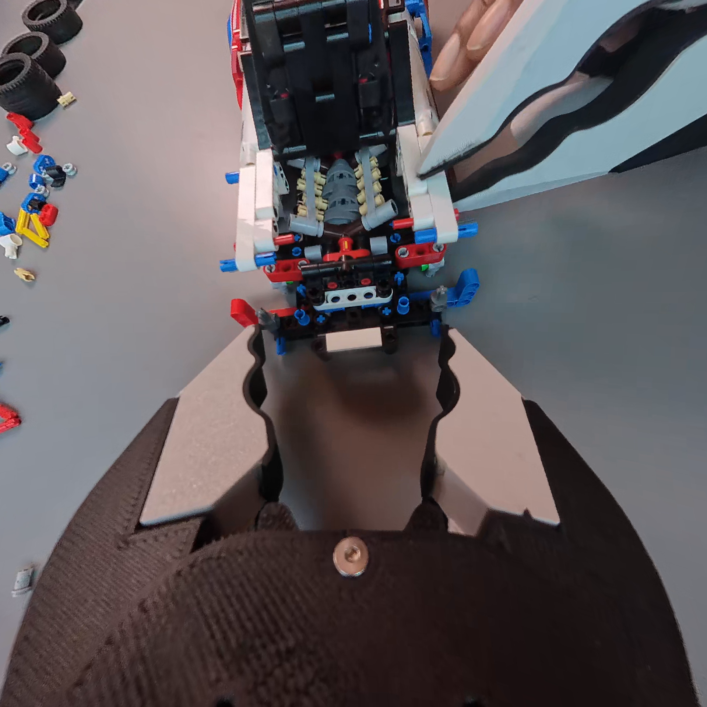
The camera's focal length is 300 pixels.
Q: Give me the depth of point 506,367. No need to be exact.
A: 15 cm
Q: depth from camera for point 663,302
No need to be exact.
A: 15 cm
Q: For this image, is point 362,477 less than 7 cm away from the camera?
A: No
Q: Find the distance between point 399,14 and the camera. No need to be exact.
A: 12 cm
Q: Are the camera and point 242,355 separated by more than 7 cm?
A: Yes
